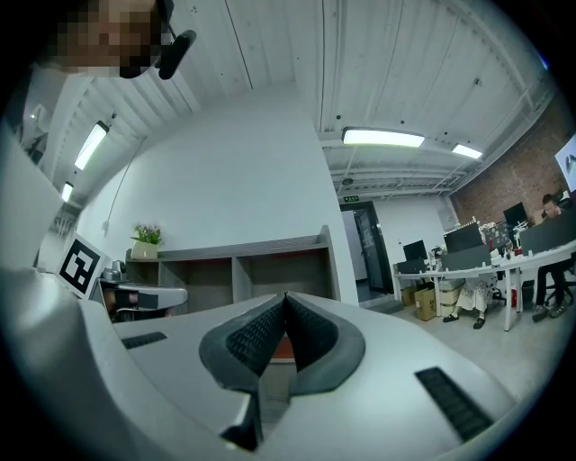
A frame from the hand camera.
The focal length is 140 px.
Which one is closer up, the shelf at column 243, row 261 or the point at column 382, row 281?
That's the shelf at column 243, row 261.

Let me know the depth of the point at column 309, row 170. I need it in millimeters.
About 565 millimeters from the camera.

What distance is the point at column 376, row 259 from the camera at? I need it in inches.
I'd say 122.7 inches.

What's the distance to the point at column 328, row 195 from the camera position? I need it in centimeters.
51.9 centimeters from the camera.

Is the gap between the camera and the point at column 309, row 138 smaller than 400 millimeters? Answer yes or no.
no

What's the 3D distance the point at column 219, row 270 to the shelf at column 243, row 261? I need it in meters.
Looks like 0.167 meters.

